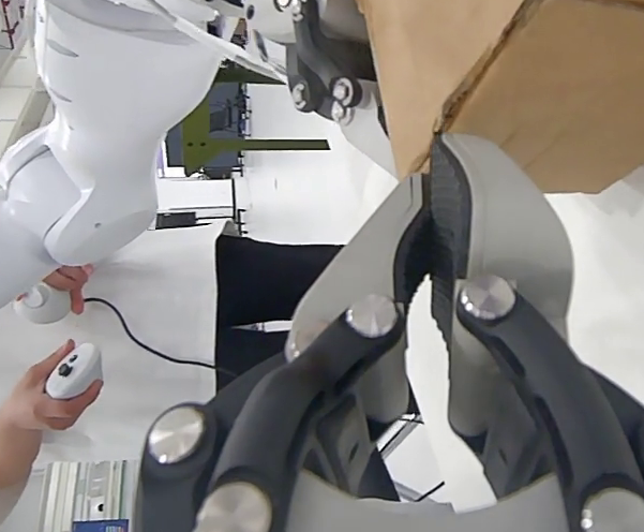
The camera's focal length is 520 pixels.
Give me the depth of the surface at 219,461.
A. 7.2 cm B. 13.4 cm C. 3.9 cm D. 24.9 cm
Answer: A.
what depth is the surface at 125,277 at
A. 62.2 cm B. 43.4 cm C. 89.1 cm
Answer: C.
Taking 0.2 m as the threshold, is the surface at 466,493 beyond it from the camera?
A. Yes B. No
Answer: A.
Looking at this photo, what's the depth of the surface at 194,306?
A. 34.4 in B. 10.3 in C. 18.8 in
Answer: A.
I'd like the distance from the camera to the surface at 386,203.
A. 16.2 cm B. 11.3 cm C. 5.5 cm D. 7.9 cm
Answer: B.
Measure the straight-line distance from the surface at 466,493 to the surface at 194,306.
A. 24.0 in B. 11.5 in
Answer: A.
